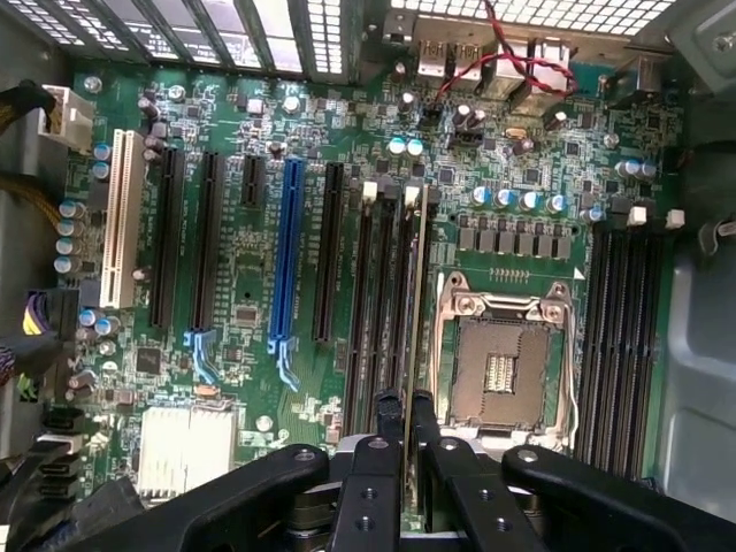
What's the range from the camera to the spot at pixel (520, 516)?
~7.8 cm
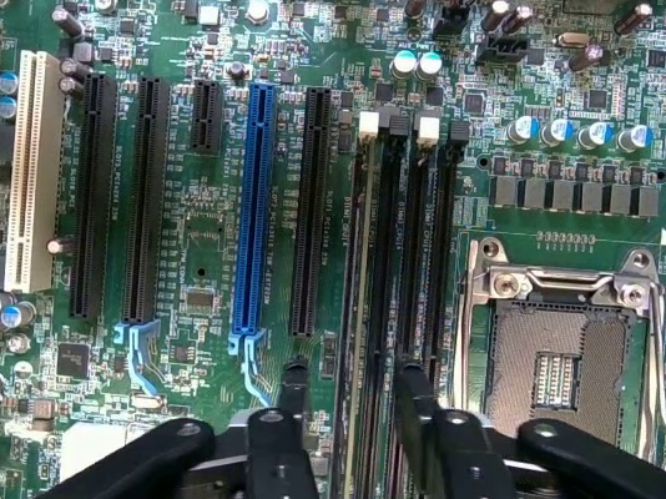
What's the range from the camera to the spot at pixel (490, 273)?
~18.1 cm
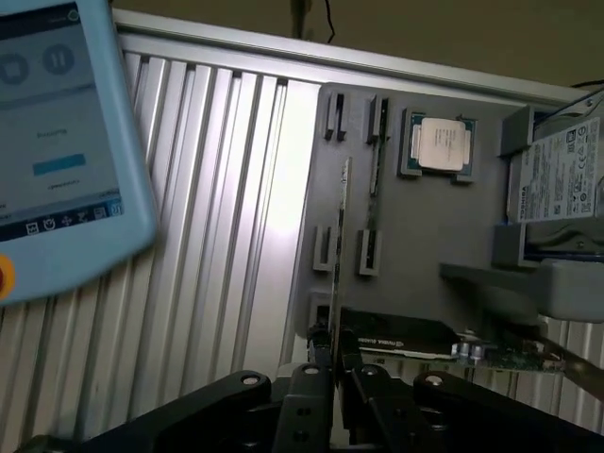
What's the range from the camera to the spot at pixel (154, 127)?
~31.4 cm
